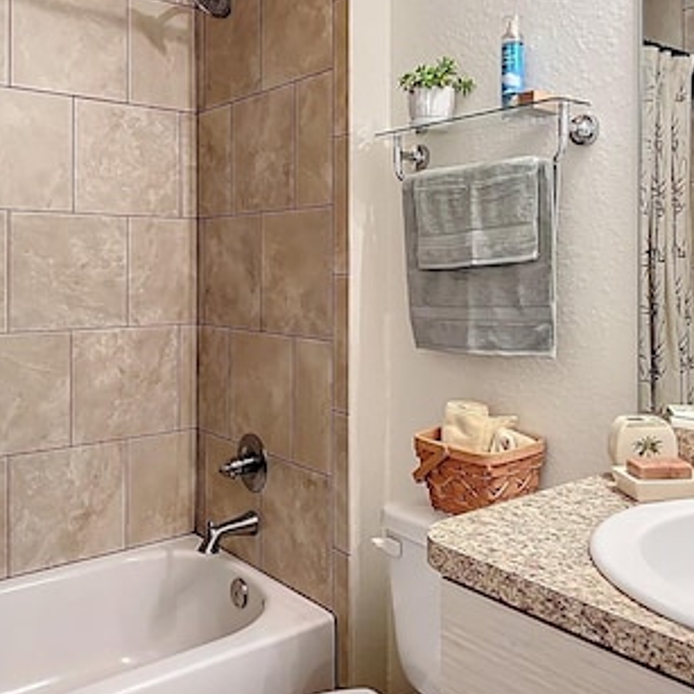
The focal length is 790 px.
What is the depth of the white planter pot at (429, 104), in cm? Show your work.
Edge pixels: (407, 106), (456, 106)
Real size ~ 10.4 cm
Apparent size = 456 - 407 = 49 px
Depth = focal length * real size / apparent size = 790 * 10.4 / 49 = 167.7 cm
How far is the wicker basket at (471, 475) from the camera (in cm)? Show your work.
Edge pixels: (415, 468), (541, 482)
Real size ~ 24.3 cm
Apparent size = sqrt((541 - 415)**2 + (482 - 468)**2) = 127 px
Depth = focal length * real size / apparent size = 790 * 24.3 / 127 = 151.2 cm
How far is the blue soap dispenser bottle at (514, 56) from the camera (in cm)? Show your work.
Edge pixels: (512, 15), (512, 104)
Real size ~ 17.4 cm
Apparent size = 104 - 15 = 89 px
Depth = focal length * real size / apparent size = 790 * 17.4 / 89 = 154.4 cm
